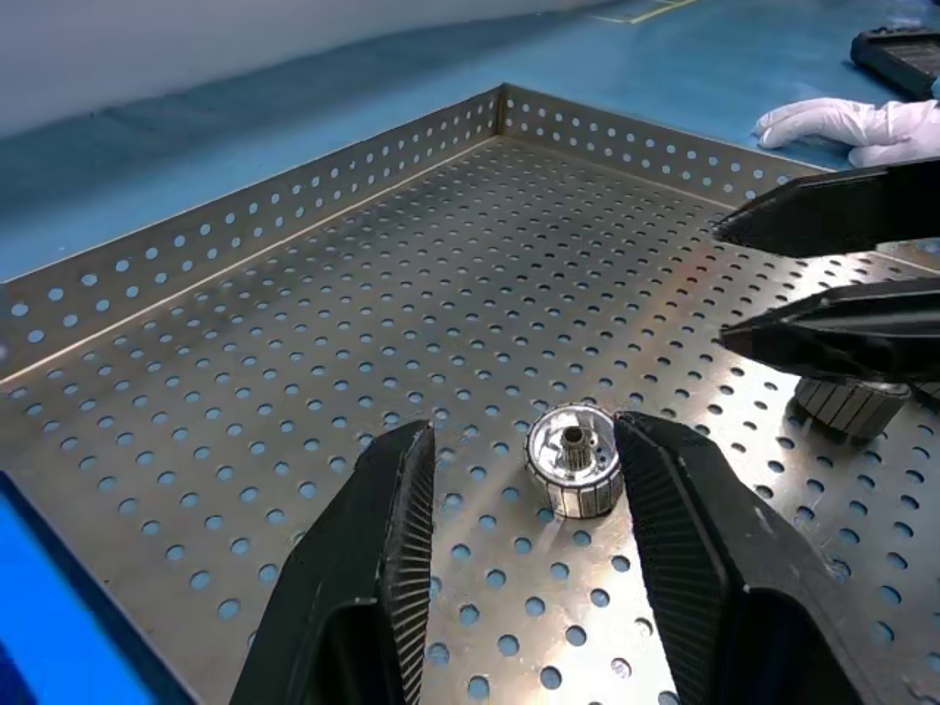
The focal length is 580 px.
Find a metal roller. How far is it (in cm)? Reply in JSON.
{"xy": [573, 458], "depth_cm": 20.3}
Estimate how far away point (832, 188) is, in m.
0.185
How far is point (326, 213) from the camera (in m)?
0.363
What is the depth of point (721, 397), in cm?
25.5
